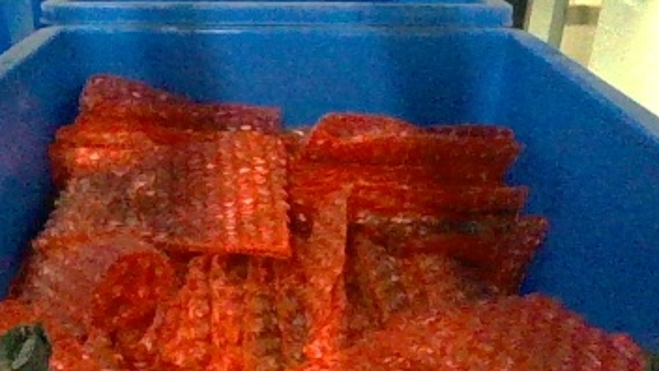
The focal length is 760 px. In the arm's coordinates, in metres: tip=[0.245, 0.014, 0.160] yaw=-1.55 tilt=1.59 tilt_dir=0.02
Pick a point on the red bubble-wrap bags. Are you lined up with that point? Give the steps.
Red bubble-wrap bags: pixel (227, 270)
Spot straight below the gripper: below the picture
Gap right in the picture ≈ -0.037 m
Gap up in the picture ≈ 0.229 m
Picture right, in the arm's axes = (cos(yaw), sin(yaw)) = (cos(-1.55), sin(-1.55)) = (0.021, -1.000)
Picture up, in the arm's axes = (-sin(yaw), cos(yaw)) = (1.000, 0.021)
Move = gap right × picture right + gap up × picture up = -0.037 × (0.021, -1.000) + 0.229 × (1.000, 0.021) = (0.228, 0.042) m
New position = tip + move = (0.245, 0.014) + (0.228, 0.042) = (0.473, 0.056) m
Distance to move = √(0.228² + 0.042²) = 0.232 m
Lined up (within 0.02 m)? 0.232 ≥ 0.02, so no
